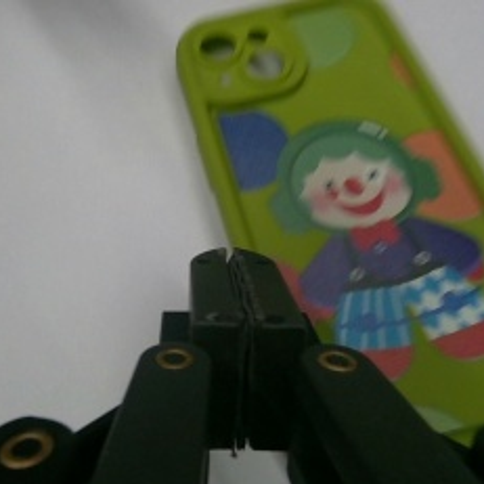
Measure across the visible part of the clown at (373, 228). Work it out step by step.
Actual size ≈ 6.9 cm
Endpoints: (340, 125), (412, 348)
Apparent size = √((412 - 340)² + (348 - 125)²) = 234 px
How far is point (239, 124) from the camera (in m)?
0.14
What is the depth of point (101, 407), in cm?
12.4
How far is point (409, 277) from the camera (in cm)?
12.1
